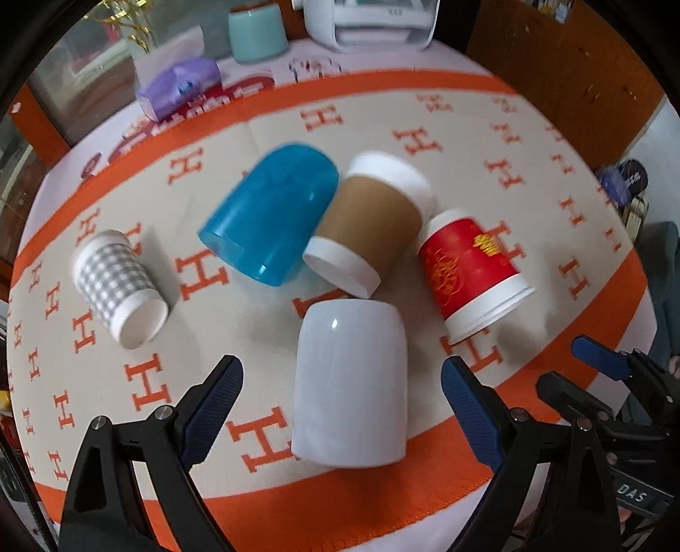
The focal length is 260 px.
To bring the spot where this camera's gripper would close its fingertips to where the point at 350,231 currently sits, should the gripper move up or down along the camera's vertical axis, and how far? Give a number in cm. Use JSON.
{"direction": "up", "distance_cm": 6.8}

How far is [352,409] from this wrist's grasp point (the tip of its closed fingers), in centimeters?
2.9

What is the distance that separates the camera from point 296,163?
17.0cm

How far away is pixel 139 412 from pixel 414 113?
1.461ft

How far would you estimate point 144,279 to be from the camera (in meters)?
0.162

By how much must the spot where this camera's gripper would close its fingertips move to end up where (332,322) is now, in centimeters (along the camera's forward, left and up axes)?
(0.6, 0.3, 1.7)

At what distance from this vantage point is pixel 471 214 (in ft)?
0.729

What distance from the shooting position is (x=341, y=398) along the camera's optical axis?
120 mm

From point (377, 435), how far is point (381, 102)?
0.364 m

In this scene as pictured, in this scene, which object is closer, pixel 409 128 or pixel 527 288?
pixel 527 288

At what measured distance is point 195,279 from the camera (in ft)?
0.650

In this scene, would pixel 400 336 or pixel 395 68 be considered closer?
pixel 400 336

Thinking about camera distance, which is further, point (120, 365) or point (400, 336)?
point (120, 365)

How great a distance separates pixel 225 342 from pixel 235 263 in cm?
6.2

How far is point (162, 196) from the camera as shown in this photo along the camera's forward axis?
229 millimetres

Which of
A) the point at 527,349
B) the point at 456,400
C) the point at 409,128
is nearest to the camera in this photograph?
the point at 456,400

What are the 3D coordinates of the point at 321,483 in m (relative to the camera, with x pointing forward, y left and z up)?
(0.149, 0.012, -0.141)

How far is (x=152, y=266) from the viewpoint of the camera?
202 millimetres

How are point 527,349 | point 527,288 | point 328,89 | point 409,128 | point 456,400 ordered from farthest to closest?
point 328,89 → point 409,128 → point 527,349 → point 527,288 → point 456,400

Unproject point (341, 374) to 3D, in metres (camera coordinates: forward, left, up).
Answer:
(0.125, -0.002, -0.043)

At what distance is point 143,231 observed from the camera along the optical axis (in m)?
0.215

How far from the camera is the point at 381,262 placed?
6.16 inches

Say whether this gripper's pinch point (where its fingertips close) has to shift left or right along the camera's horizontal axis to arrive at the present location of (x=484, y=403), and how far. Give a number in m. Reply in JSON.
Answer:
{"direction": "right", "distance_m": 0.051}

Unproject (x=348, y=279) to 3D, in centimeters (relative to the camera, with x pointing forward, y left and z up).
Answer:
(15.8, -0.6, 0.5)

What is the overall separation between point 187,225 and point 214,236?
0.100 metres

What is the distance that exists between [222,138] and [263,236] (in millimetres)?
206
